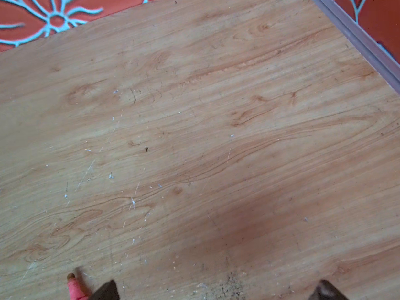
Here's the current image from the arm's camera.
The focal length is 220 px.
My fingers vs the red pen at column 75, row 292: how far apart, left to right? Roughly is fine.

Just about 12 centimetres to the left.

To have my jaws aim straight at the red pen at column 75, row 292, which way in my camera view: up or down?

Move the hand down.

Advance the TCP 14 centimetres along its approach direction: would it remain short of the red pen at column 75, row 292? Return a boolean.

false

